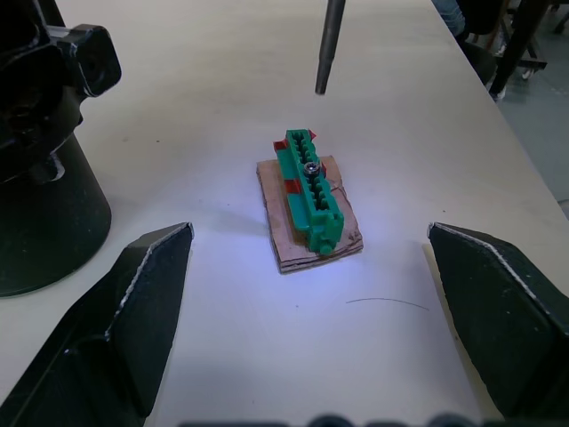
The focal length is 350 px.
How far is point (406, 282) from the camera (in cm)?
10.1
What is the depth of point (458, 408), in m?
0.078
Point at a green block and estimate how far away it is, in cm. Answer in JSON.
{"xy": [316, 215], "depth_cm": 10.1}
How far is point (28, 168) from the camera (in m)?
0.072
